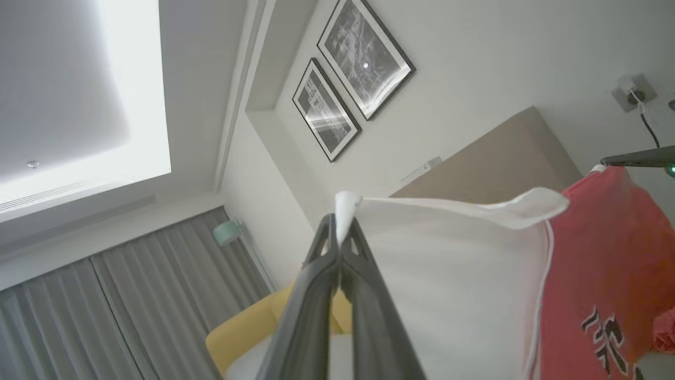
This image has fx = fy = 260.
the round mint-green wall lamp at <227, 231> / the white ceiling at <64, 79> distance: 1890 mm
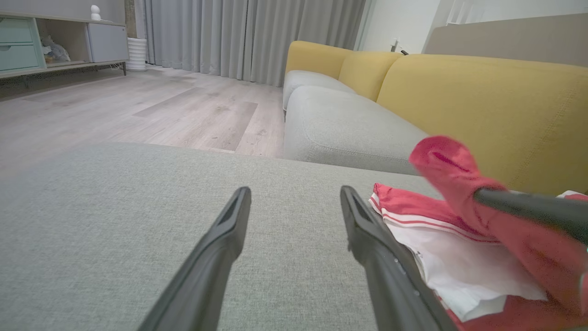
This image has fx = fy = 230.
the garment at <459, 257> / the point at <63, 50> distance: 2692 mm
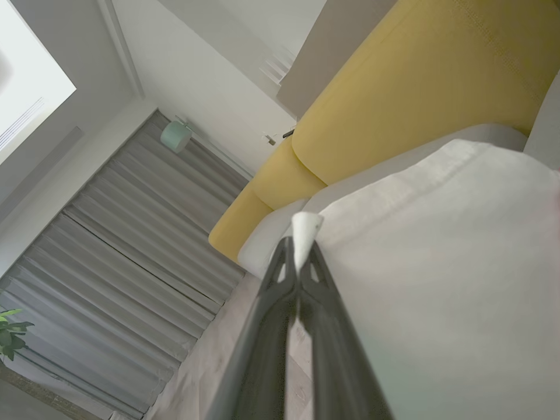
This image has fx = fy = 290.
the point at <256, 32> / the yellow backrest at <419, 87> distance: 1395 mm
